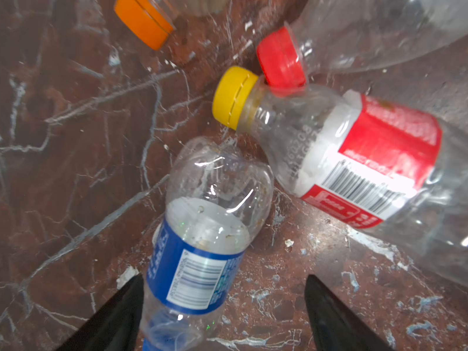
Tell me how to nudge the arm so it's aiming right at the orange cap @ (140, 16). 4.5 centimeters to the left and 11.2 centimeters up to line up with the orange cap @ (140, 16).
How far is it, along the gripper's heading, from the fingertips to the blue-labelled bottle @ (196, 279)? About 1.0 centimeters, forward only.
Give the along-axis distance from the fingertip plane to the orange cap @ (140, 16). Around 7.6 centimeters forward.
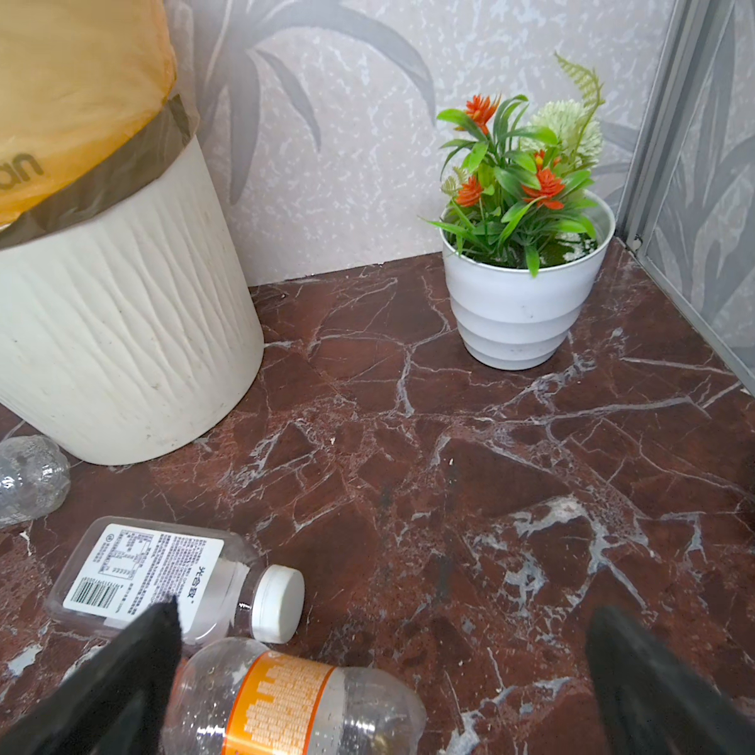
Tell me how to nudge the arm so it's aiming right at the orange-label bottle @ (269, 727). 4.8 centimeters to the left and 13.7 centimeters down to line up with the orange-label bottle @ (269, 727).
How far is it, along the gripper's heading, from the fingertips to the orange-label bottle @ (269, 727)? About 4.8 centimeters, forward only.
